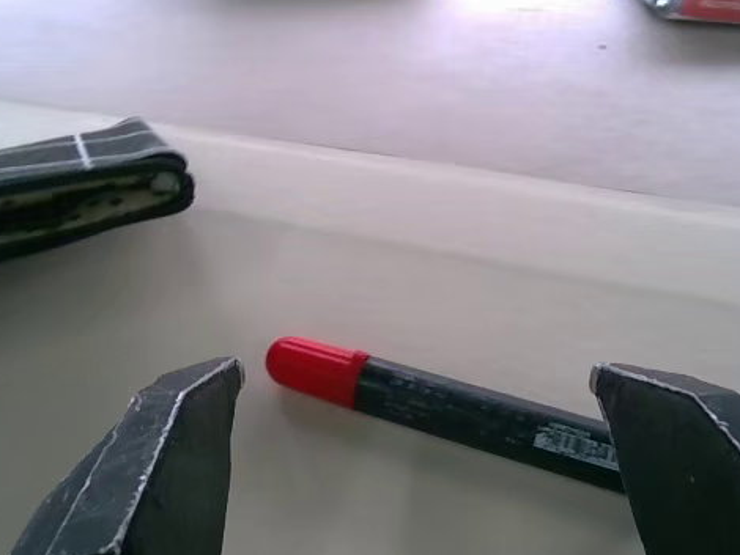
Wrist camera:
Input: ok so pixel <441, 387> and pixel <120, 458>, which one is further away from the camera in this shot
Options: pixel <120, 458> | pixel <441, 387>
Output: pixel <441, 387>
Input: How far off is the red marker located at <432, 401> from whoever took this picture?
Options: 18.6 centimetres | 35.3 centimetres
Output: 18.6 centimetres
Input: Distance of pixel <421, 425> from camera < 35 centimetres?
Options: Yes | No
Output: Yes
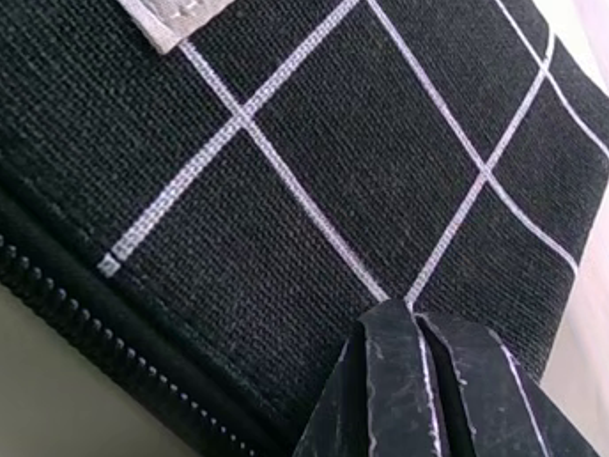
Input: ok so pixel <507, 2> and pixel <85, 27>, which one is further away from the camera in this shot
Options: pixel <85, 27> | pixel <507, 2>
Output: pixel <507, 2>
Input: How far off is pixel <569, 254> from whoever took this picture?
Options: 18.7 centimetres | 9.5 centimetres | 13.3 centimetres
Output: 13.3 centimetres
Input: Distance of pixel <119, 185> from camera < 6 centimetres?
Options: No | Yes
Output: No
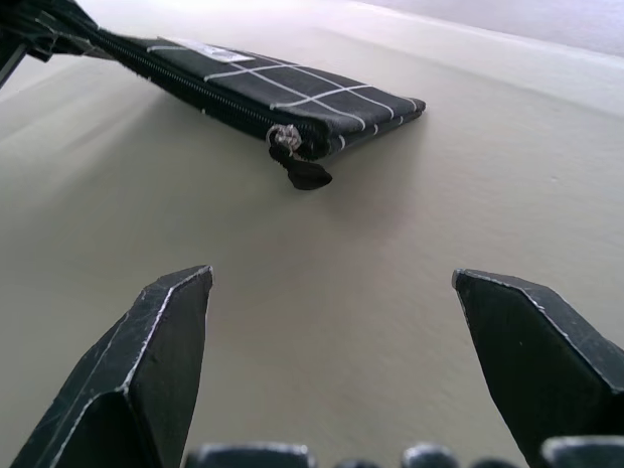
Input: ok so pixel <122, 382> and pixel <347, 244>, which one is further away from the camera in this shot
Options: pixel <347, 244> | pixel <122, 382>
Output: pixel <347, 244>
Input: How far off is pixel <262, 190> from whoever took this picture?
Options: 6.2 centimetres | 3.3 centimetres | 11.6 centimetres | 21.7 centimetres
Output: 21.7 centimetres
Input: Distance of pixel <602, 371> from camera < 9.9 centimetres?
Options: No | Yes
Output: Yes
